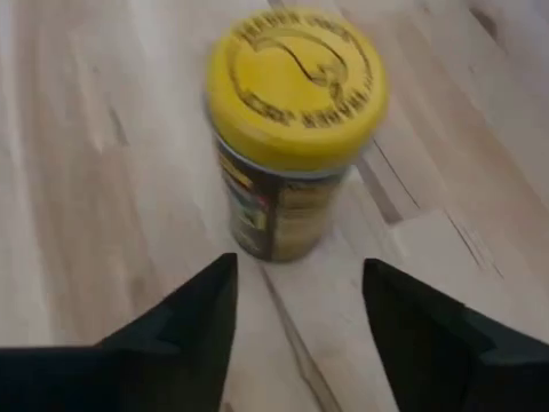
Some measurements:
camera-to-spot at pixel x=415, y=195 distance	20.4 cm.
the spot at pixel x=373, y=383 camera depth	16.7 cm.
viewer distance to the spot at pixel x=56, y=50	23.5 cm.
